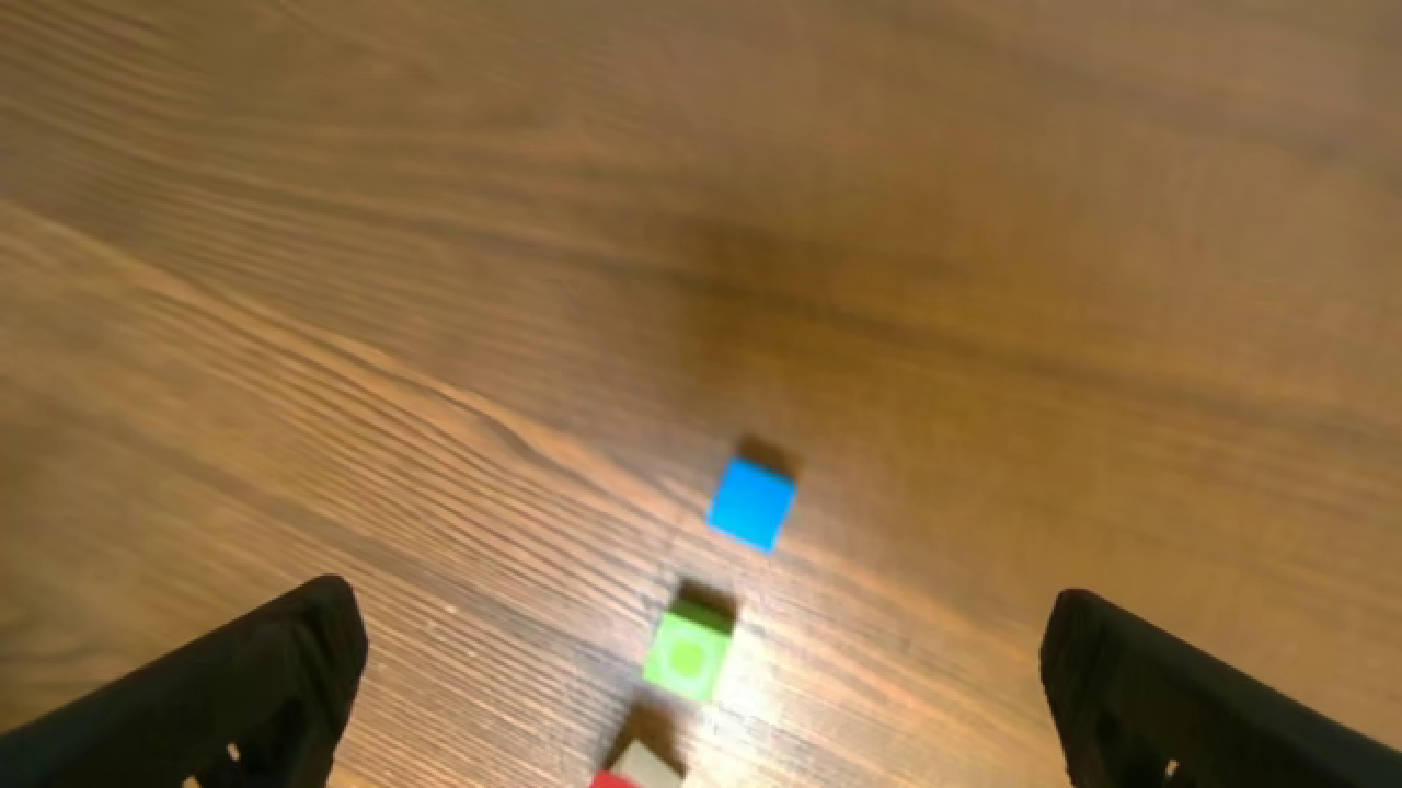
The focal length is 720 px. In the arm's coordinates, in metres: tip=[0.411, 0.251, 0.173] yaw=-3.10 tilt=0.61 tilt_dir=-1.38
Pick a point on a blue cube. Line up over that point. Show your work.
Blue cube: at (752, 502)
Going straight down, the gripper lands at: (747, 532)
Gap right in the image ≈ 0.001 m
Gap up in the image ≈ 0.011 m
Image right, in the arm's axes = (cos(yaw), sin(yaw)) = (cos(-3.10), sin(-3.10)) = (-0.999, -0.042)
Image up, in the arm's axes = (-sin(yaw), cos(yaw)) = (0.042, -0.999)
Move = gap right * image right + gap up * image up = 0.001 * (-0.999, -0.042) + 0.011 * (0.042, -0.999) = (-0.001, -0.011) m
Target = tip + move = (0.411, 0.251) + (-0.001, -0.011) = (0.410, 0.240) m
Length of the move = sqrt((-0.001)^2 + (-0.011)^2) = 0.011 m
Lined up before moving (within 0.02 m)? 0.011 < 0.02, so yes
